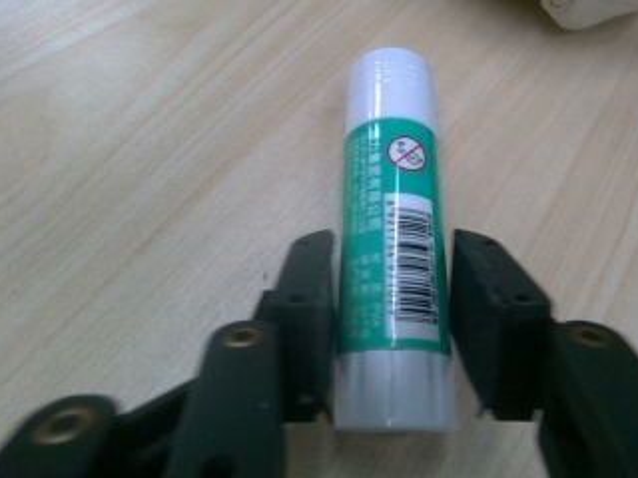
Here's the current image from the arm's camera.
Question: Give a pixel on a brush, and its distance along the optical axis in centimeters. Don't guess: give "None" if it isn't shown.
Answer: None

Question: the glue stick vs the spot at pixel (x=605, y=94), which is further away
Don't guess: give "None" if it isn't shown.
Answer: My answer is the spot at pixel (x=605, y=94).

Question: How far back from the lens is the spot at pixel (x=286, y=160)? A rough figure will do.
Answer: Close to 13 cm.

